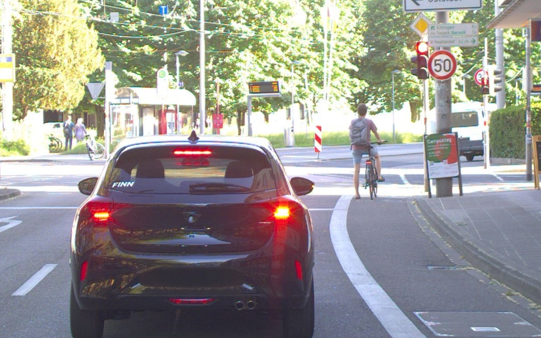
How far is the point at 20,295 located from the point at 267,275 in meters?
4.50

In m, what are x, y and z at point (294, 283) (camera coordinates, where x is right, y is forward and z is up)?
(0.16, 10.04, -0.75)

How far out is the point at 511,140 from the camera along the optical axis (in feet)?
168

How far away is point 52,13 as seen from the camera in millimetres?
75868

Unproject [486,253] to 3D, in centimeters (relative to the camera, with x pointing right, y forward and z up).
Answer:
(246, 1738, -96)

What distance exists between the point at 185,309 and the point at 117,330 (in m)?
0.76

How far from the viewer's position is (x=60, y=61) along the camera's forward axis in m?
75.9

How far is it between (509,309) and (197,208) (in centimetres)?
418

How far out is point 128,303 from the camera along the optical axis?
387 inches

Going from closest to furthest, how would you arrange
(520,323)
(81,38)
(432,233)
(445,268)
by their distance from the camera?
(520,323) → (445,268) → (432,233) → (81,38)

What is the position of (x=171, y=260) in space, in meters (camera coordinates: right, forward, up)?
(-0.64, 9.80, -0.59)

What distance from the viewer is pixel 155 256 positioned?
32.4ft

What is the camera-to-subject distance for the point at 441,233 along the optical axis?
21608 millimetres

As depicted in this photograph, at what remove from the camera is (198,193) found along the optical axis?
9997 millimetres

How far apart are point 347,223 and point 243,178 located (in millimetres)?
13130

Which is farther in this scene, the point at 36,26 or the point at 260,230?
the point at 36,26

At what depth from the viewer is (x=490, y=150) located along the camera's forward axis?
5689 cm

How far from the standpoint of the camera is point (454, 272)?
16712 mm

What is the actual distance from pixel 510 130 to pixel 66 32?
30.1 metres

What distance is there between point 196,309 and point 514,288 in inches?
223

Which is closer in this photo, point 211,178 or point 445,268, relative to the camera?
point 211,178

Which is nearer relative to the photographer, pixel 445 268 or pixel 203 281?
pixel 203 281

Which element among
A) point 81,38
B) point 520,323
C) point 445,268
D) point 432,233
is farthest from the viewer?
point 81,38
